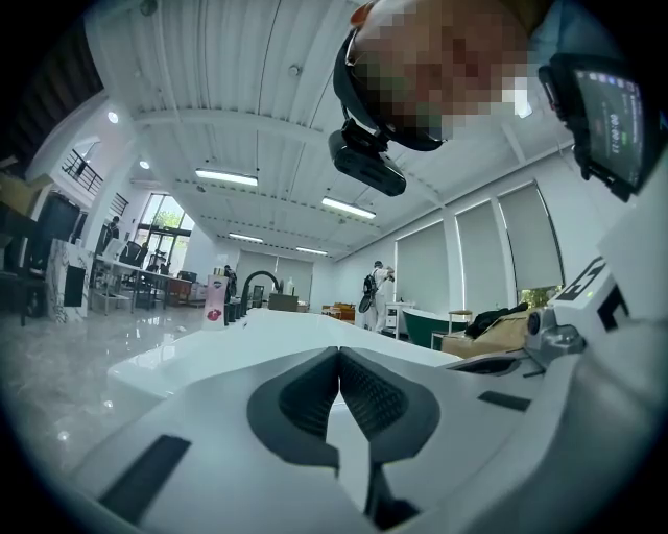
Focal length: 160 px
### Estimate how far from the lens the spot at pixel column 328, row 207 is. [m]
3.545 m

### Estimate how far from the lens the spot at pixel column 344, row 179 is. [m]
2.636 m

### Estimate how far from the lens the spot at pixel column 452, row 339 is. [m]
1.100 m

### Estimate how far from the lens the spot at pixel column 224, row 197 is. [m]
2.884 m

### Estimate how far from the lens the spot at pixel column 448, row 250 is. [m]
2.630 m

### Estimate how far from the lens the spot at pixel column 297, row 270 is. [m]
5.486 m

